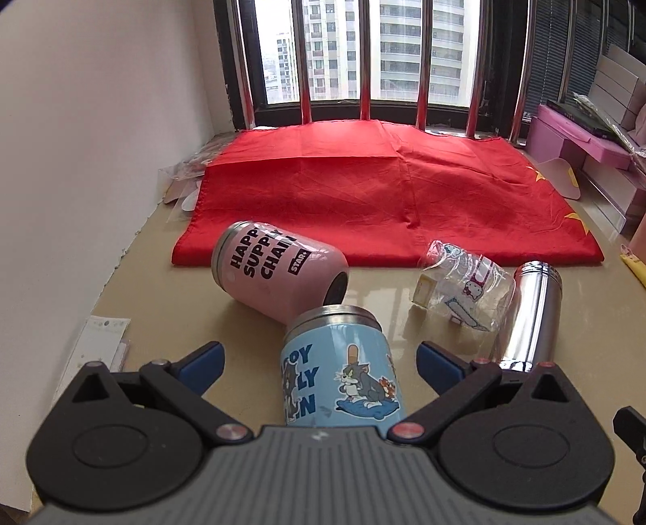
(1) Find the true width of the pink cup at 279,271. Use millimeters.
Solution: around 74 millimeters
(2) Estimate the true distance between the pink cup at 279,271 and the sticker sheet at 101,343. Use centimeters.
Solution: around 23.5 centimeters
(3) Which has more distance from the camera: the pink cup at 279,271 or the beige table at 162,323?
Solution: the beige table
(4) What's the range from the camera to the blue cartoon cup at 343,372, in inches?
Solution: around 6.6 inches
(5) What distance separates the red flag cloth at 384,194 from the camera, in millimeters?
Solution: around 400 millimeters
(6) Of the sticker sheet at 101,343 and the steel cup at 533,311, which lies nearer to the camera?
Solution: the steel cup
